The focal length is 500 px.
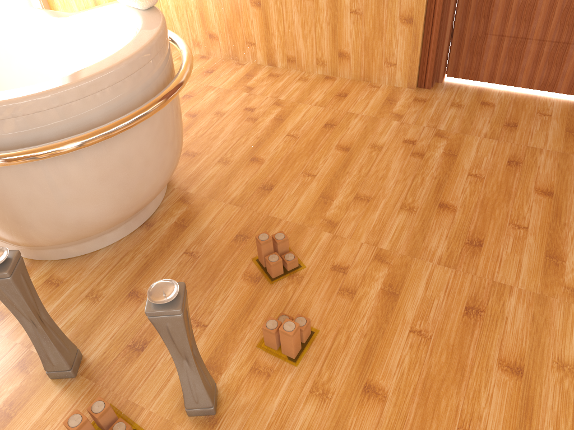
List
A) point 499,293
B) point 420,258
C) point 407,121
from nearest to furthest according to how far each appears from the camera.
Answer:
point 499,293 < point 420,258 < point 407,121

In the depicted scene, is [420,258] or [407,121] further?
[407,121]

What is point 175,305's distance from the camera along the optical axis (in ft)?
3.41

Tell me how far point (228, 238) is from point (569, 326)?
1.14 m

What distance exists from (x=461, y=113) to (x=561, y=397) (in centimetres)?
146

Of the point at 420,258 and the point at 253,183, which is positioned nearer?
the point at 420,258

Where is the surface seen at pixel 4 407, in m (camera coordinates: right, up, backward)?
(-0.79, -0.54, -1.39)

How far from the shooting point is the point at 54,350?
137 cm

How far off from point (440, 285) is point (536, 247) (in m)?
0.39

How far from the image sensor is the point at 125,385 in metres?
1.42

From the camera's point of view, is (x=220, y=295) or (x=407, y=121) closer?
(x=220, y=295)

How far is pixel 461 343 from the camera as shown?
145cm

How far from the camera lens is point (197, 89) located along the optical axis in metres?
2.75

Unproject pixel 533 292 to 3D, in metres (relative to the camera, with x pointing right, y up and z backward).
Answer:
(0.78, -0.25, -1.57)

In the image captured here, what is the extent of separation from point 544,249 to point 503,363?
509mm

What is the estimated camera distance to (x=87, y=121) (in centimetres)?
141

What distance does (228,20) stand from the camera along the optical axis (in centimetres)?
285

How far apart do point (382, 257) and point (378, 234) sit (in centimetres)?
11

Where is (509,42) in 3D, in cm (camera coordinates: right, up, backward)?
(107, 83, -240)

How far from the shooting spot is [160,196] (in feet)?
6.60

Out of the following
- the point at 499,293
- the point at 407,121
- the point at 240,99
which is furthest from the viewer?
the point at 240,99

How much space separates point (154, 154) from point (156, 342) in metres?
0.61

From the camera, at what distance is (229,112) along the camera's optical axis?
8.34 feet
